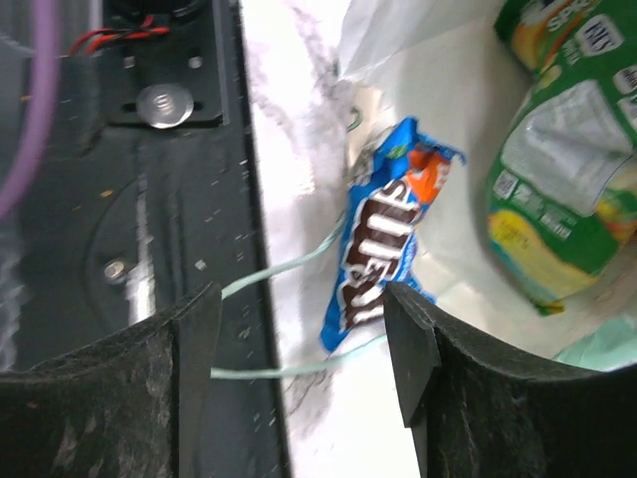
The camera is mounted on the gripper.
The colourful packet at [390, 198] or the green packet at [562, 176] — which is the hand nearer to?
The colourful packet.
